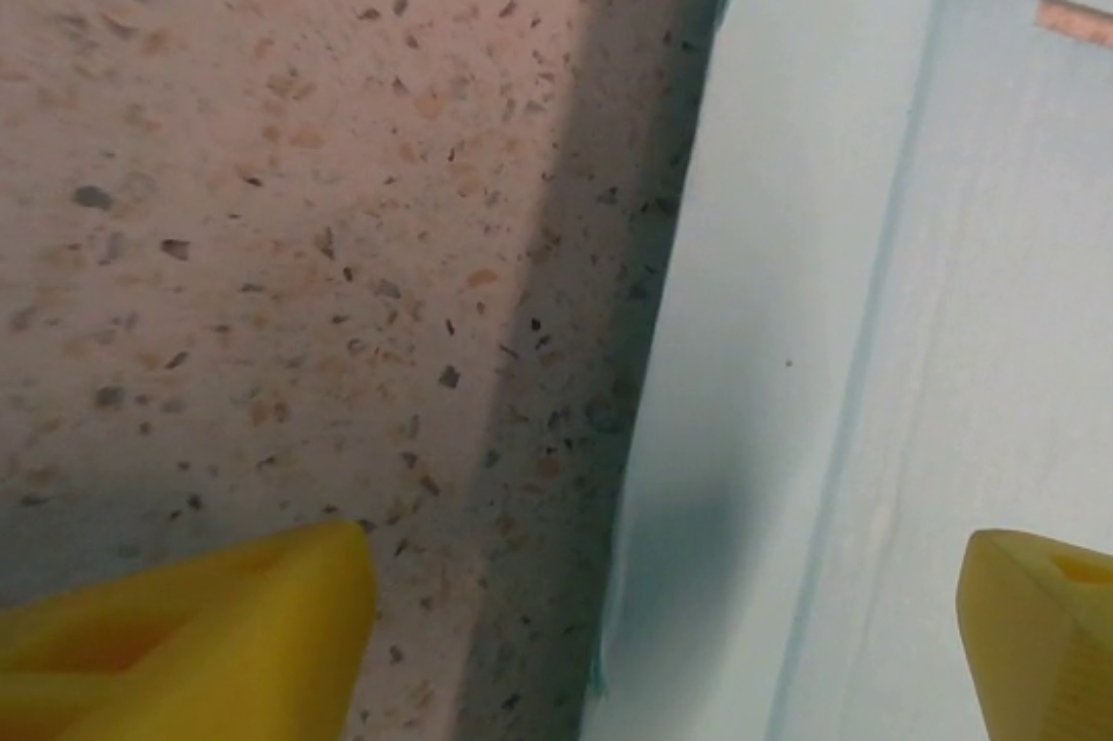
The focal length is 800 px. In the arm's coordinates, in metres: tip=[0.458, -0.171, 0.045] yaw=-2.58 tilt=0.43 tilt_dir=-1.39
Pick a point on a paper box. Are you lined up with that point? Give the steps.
Paper box: pixel (989, 277)
Going straight down, the gripper lands at: (641, 503)
Error right in the image: about 0.057 m
Error up in the image: about 0.032 m
Image right, in the arm's axes = (cos(yaw), sin(yaw)) = (cos(-2.58), sin(-2.58)) = (-0.846, -0.533)
Image up, in the arm's axes = (-sin(yaw), cos(yaw)) = (0.533, -0.846)
Move = error right * image right + error up * image up = 0.057 * (-0.846, -0.533) + 0.032 * (0.533, -0.846) = (-0.031, -0.057) m
Goal = tip + move = (0.458, -0.171) + (-0.031, -0.057) = (0.427, -0.228) m
Length of the move = sqrt((-0.031)^2 + (-0.057)^2) = 0.065 m
Lined up (within 0.02 m)? 0.065 >= 0.02, so no
